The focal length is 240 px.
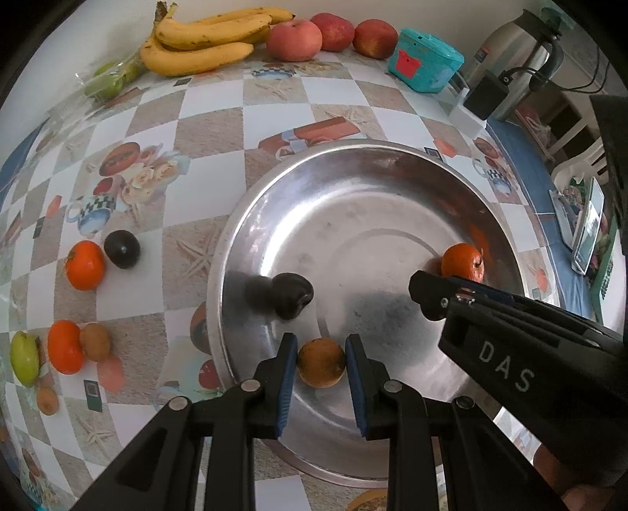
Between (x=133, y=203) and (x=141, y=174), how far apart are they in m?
0.03

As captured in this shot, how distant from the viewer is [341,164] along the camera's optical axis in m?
0.16

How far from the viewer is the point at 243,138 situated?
17.7 centimetres

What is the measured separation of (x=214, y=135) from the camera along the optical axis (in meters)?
0.17

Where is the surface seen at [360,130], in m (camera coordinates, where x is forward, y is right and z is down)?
(0.199, 0.040, -0.140)

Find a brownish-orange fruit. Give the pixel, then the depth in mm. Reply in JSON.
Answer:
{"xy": [321, 363], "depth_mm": 111}

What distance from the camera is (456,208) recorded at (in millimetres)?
177

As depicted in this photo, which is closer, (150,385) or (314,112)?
(150,385)

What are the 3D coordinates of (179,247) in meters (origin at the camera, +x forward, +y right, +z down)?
(0.148, -0.097, -0.020)

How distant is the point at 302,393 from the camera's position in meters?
0.14

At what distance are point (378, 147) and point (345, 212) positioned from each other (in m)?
0.06

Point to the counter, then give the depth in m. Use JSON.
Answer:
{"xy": [204, 117], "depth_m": 0.177}

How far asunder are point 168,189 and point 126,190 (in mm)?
49

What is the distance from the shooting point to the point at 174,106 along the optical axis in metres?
0.18

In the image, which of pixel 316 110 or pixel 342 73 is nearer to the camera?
pixel 316 110

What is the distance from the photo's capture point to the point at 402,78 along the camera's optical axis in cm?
24.5

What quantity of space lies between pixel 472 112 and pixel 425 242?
0.758 ft

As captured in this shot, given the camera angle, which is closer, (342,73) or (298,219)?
(298,219)

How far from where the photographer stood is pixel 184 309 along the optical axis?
5.46 inches
